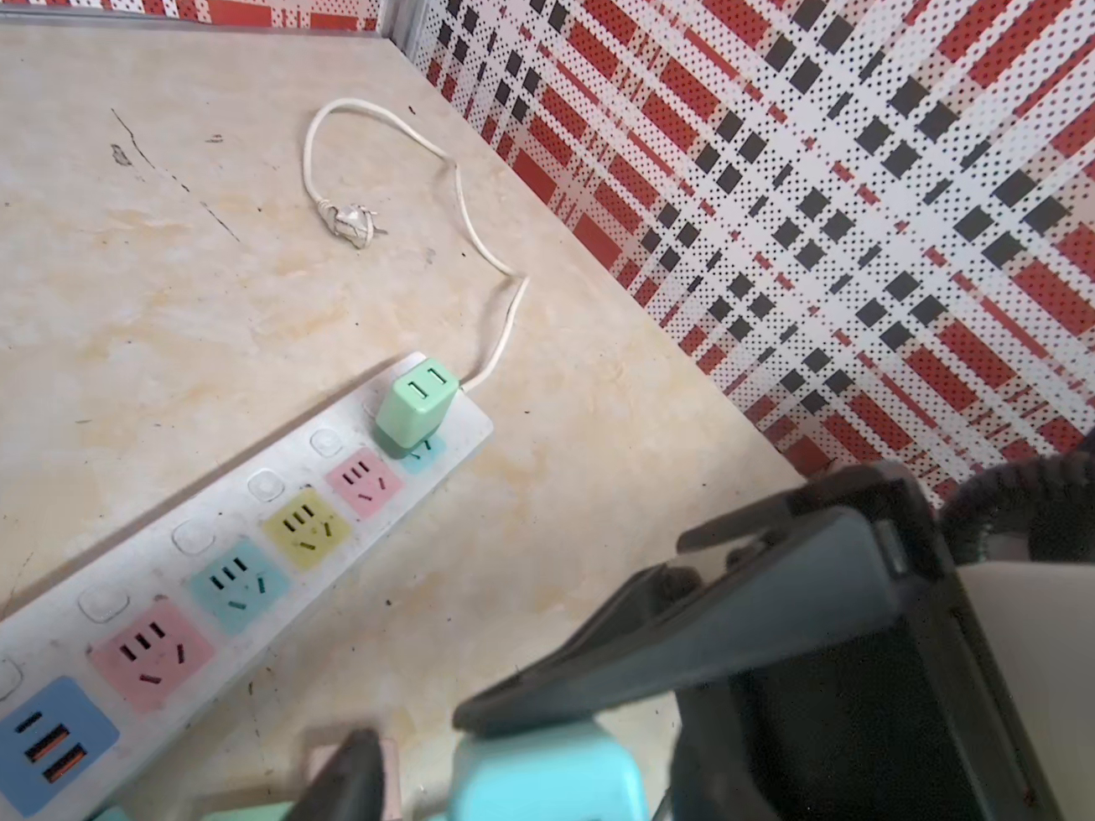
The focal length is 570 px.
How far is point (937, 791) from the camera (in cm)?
10.0
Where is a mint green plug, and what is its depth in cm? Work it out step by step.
Location: (415, 407)
Edges: (387, 436), (447, 371)
Size in pixels = sqrt((447 - 387)^2 + (436 - 371)^2) = 88 px
Physical size ≈ 5.0 cm
Depth = focal length * physical size / size in pixels = 570 * 5.0 / 88 = 32.4 cm
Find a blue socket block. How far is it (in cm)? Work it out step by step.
Location: (52, 739)
Edges: (15, 710), (75, 780)
Size in pixels = sqrt((75 - 15)^2 + (780 - 710)^2) = 92 px
Physical size ≈ 3.3 cm
Depth = focal length * physical size / size in pixels = 570 * 3.3 / 92 = 20.4 cm
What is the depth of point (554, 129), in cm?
68.6
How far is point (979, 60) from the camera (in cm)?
45.2
